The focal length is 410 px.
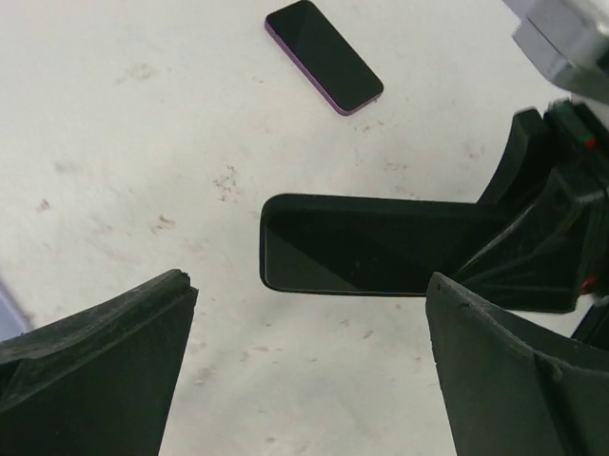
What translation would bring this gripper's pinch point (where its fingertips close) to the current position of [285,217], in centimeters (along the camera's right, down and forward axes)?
(-1.0, -2.4, 5.8)

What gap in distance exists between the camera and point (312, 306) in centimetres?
37.4

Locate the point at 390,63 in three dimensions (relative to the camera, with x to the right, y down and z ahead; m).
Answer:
(0.106, -0.201, 0.499)

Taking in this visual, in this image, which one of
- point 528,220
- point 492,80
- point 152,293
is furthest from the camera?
point 492,80

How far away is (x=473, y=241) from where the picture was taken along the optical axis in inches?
8.55

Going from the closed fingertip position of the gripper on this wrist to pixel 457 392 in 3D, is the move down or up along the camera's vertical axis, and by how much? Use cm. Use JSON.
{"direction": "down", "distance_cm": 2.7}

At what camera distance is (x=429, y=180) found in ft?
1.49

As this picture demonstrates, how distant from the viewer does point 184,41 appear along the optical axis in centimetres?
43.7

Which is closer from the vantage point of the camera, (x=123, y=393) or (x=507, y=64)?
(x=123, y=393)

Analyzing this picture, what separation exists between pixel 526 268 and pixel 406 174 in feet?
0.83

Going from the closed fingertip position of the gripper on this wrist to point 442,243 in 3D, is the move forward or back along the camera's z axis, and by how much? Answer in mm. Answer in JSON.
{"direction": "forward", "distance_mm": 70}

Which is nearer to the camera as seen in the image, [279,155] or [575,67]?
[575,67]

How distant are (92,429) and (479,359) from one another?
0.284 feet

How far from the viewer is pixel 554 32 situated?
145mm

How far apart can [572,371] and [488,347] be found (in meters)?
0.03

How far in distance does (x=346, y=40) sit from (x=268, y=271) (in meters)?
0.37

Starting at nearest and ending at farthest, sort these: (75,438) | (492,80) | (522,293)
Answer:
1. (75,438)
2. (522,293)
3. (492,80)

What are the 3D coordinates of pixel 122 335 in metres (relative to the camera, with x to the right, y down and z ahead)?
(-0.043, 0.026, 0.099)

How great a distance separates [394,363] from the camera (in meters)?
0.37

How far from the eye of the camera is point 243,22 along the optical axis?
1.523ft

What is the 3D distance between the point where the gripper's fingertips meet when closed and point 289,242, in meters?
0.07

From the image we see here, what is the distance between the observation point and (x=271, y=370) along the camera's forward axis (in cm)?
34.6

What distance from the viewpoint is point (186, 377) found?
329mm

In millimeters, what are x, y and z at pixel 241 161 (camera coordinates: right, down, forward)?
(-61, -65, 405)

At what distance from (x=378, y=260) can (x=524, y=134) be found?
9.6 centimetres

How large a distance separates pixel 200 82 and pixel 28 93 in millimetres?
152

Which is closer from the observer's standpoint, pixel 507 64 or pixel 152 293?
pixel 152 293
